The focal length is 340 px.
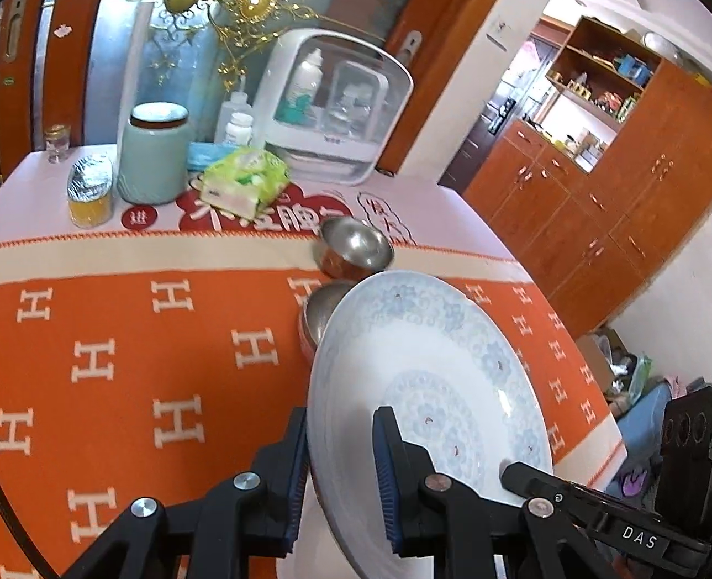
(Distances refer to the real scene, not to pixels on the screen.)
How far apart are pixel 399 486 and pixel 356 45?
0.665m

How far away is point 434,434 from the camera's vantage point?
0.518 ft

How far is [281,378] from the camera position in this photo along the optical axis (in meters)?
0.331

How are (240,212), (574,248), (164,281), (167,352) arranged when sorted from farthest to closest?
(574,248), (240,212), (164,281), (167,352)

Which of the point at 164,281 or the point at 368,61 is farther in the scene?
the point at 368,61

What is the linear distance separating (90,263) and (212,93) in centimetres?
44.1

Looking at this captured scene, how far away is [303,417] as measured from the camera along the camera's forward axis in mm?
103

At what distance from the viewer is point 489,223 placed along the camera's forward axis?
2287 mm

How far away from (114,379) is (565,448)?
62.5 centimetres

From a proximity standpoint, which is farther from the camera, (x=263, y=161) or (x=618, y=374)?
(x=618, y=374)

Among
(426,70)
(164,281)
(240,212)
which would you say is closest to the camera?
(164,281)

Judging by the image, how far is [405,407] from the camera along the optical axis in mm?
154

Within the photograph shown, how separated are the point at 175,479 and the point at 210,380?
103 mm

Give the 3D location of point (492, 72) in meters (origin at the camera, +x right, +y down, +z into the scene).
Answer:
(0.364, -0.587, 0.719)

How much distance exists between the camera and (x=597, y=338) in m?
1.559

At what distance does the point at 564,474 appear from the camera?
0.395 metres

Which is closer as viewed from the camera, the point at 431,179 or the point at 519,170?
the point at 431,179

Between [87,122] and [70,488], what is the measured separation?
2.171 feet

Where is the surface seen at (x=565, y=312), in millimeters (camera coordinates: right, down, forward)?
(1280, 101, 1793)

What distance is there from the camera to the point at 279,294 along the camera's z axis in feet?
1.347

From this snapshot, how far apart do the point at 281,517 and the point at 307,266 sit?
0.416m

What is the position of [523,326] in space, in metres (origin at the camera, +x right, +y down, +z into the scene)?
(0.334, 0.065, 0.617)

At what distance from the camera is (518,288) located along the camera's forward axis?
2.375 ft
